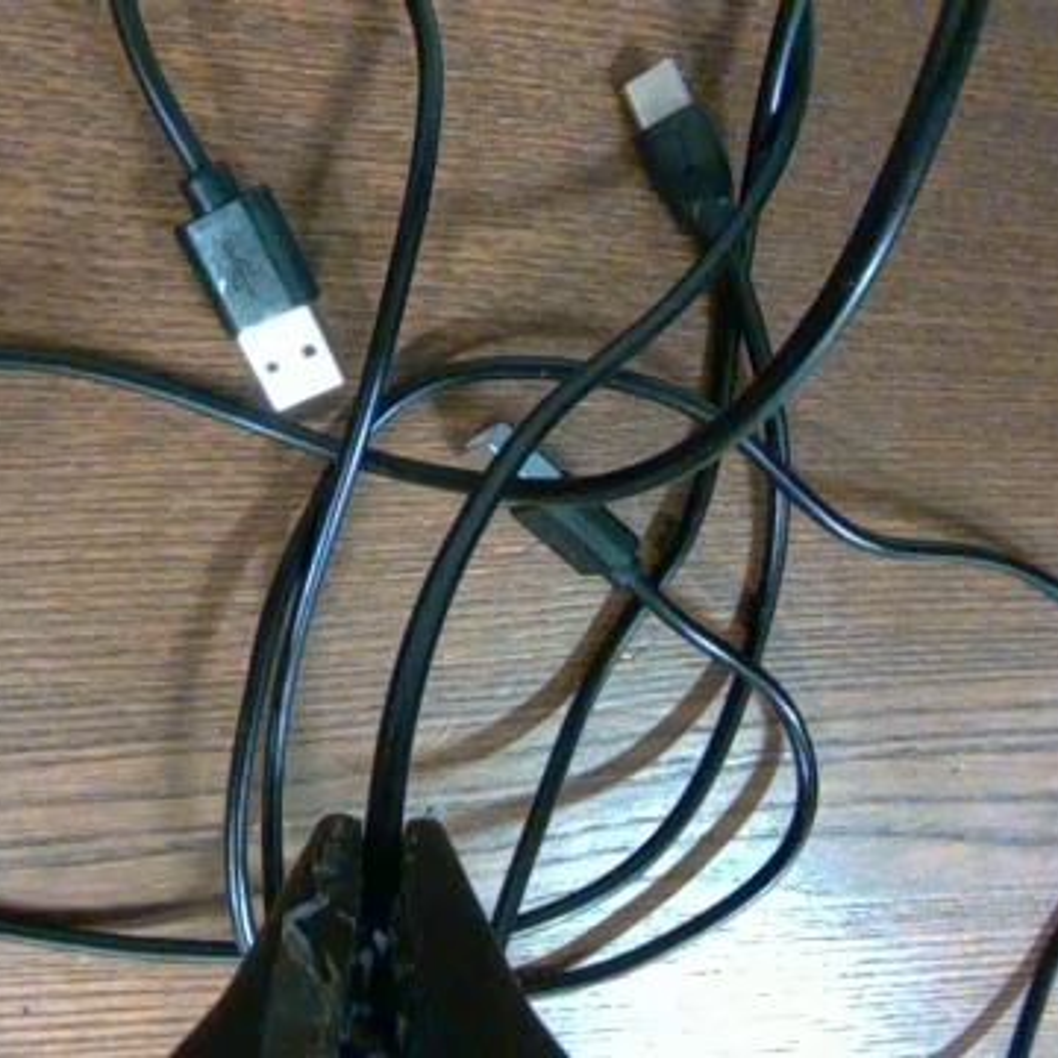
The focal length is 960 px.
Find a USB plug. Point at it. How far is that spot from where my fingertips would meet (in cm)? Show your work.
Where the fingertips would meet: at (392, 869), depth ≈ 9.5 cm
USB plug: at (239, 239), depth ≈ 13.5 cm
Forward = object depth - fingertip depth = 13.5 - 9.5 = 4.0 cm
Right of the fingertips ≈ -2.2 cm
Down from the fingertips ≈ -7.5 cm
Straight-line distance = sqrt(forward^2 + right^2 + down^2) = sqrt(4.0^2 + (-2.2)^2 + (-7.5)^2) = 8.8 cm
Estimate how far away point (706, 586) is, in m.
0.17
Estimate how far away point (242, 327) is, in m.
0.14
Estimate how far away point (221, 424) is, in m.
0.14
